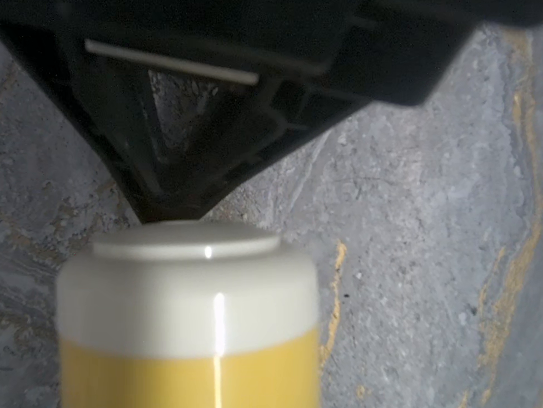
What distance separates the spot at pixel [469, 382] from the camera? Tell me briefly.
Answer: Roughly 140 mm.
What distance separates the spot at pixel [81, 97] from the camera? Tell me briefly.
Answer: Roughly 75 mm.
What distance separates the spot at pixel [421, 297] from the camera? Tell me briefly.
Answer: Roughly 138 mm.
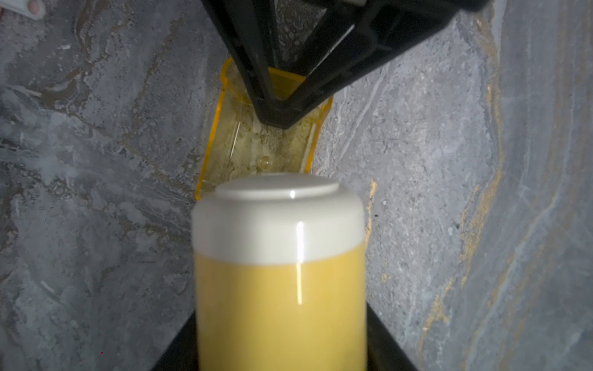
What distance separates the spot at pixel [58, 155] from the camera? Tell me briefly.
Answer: Roughly 129 mm.
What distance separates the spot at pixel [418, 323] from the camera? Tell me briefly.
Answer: Roughly 138 mm.
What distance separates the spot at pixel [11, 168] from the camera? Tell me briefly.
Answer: Roughly 130 mm.
